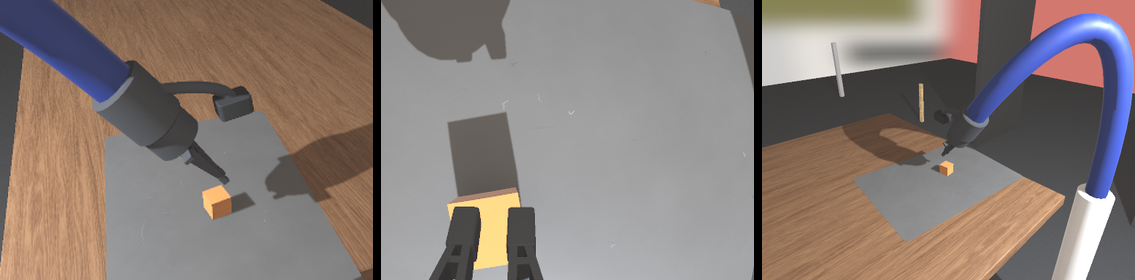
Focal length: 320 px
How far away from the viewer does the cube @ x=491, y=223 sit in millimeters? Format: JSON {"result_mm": 123}
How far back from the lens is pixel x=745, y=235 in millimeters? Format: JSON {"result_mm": 180}
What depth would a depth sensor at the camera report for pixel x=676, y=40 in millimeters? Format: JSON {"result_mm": 180}
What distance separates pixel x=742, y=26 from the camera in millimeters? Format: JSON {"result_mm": 193}
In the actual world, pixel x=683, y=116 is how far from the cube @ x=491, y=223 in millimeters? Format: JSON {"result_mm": 121}
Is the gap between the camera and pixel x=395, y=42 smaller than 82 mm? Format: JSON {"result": false}
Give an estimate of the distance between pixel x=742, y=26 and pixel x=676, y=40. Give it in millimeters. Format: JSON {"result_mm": 63}
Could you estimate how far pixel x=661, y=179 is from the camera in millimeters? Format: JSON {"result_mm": 170}
